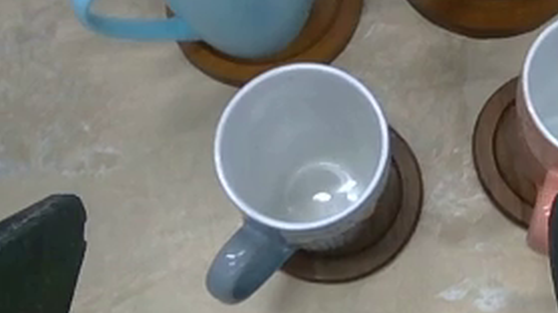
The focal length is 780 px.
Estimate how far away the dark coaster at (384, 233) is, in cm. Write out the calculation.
Actual size ≈ 7.3 cm
Edges: (324, 281), (416, 163)
Size in the image = √((416 − 324)² + (281 − 163)²) = 150 px
Depth = focal length × actual size / size in the image = 780 × 7.3 / 150 = 38.0 cm
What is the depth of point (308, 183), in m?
0.39
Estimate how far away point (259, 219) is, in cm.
29.4
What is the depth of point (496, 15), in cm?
42.1
